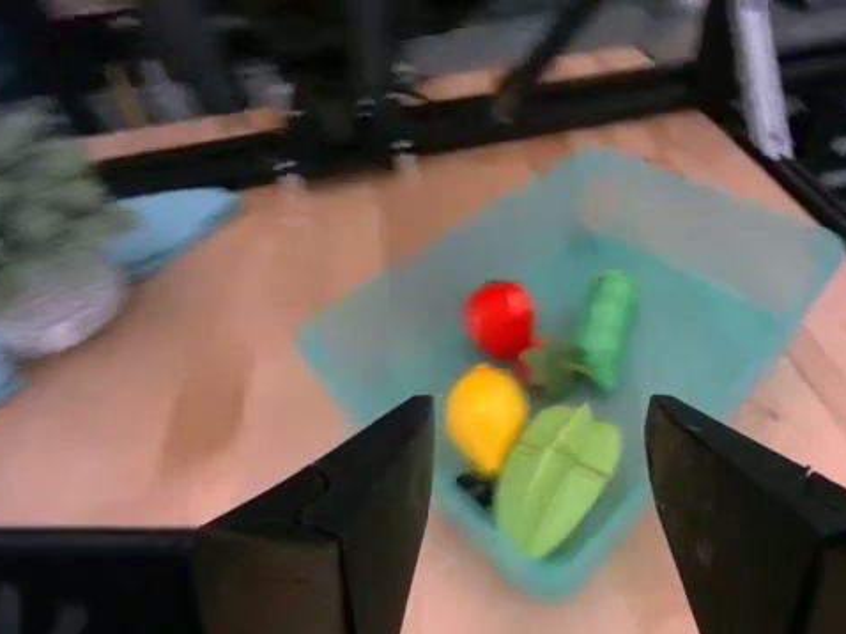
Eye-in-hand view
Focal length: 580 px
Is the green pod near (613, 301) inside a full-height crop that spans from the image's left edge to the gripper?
no

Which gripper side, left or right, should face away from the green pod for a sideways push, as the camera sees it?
left

